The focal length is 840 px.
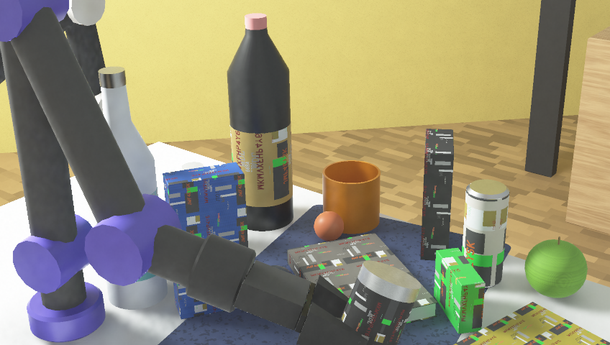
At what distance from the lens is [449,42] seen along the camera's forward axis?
339.3cm

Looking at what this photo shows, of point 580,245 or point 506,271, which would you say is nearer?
point 506,271

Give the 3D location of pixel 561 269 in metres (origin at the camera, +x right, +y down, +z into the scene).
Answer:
(0.312, 0.118, 1.015)

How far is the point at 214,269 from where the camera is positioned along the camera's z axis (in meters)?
0.82

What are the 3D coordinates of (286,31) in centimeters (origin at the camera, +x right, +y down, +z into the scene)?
(-7.2, -55.4, 328.7)

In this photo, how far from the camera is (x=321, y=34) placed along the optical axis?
331.0 cm

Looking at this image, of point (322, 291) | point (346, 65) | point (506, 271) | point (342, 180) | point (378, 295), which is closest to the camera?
point (378, 295)

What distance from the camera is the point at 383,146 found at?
3.32 meters

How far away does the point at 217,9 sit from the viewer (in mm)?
3216

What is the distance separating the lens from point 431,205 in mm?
1108

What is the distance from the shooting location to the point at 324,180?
1214 mm

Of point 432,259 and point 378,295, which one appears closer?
point 378,295

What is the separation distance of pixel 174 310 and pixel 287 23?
2.36m

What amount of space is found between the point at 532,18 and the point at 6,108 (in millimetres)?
2129

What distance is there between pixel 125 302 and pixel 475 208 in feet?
1.48

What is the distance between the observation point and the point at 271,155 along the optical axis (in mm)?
1185

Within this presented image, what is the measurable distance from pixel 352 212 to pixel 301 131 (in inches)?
89.71
